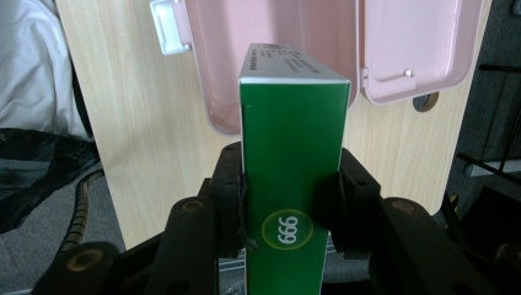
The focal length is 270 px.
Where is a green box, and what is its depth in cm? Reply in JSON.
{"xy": [294, 91], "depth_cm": 7.1}
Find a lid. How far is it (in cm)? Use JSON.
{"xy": [417, 41], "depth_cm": 32.4}
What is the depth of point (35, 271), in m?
1.08
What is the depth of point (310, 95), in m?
0.07
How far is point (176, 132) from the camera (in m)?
0.38
